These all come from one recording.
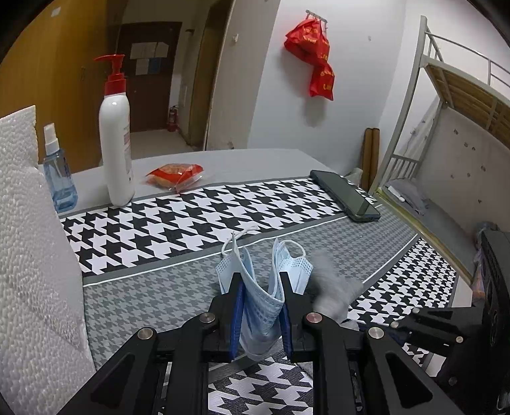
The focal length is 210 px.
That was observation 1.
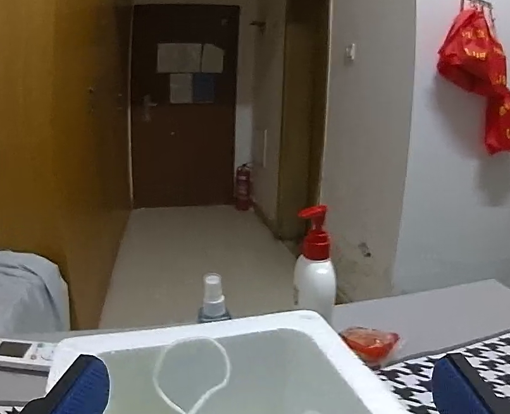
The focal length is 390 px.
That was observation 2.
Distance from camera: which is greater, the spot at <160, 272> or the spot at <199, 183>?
the spot at <199, 183>
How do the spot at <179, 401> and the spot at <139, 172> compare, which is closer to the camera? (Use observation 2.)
the spot at <179, 401>
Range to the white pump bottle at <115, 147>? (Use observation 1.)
19.2 cm
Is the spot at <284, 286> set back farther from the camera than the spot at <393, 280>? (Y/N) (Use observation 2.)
Y
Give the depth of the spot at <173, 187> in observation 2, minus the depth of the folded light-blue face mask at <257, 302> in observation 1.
375.4 cm
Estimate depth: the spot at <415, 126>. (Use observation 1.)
153.2 cm
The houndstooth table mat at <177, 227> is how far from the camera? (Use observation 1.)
22.5 cm
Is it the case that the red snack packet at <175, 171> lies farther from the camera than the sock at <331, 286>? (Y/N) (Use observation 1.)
Y
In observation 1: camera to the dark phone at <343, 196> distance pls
34.6 cm
